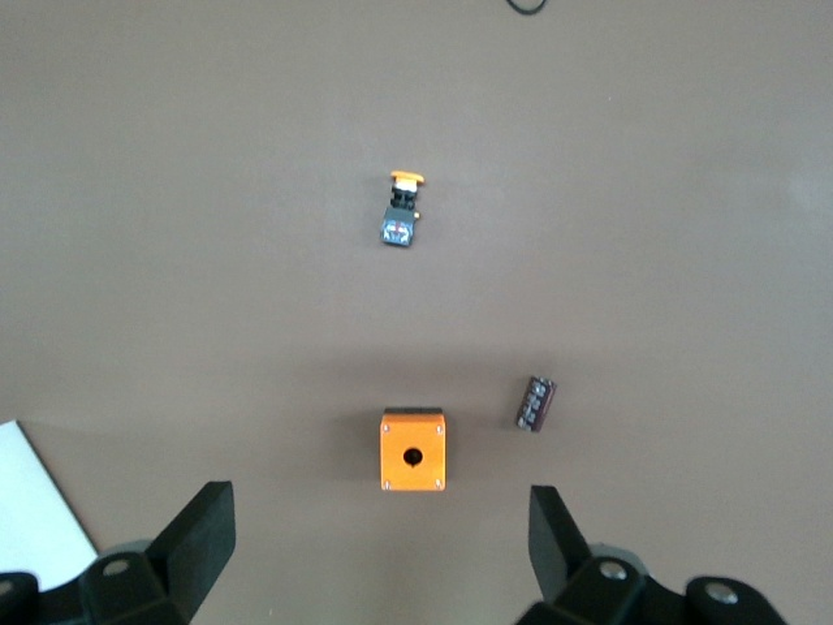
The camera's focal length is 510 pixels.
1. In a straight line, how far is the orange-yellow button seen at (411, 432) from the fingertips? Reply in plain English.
The gap from the gripper tips to the orange-yellow button seen at (411, 432) is around 40.5 centimeters.
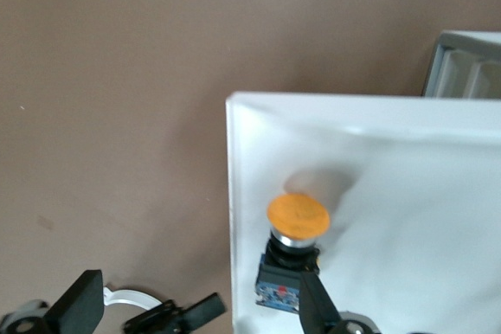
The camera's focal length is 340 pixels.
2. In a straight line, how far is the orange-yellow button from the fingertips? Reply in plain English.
The gap from the gripper tips to the orange-yellow button is around 7.0 centimeters.
